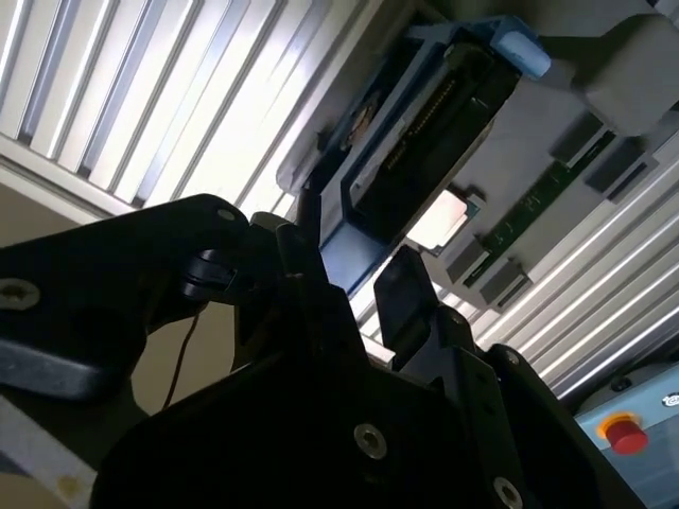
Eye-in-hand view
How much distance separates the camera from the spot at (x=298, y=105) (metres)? 0.273 m
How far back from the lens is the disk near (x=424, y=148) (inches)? 5.3 in
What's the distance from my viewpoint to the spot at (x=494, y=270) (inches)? 12.7 in
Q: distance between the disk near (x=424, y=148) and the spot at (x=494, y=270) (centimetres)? 21.6 cm
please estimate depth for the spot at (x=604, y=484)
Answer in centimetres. 8.1 cm
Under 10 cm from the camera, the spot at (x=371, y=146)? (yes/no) No
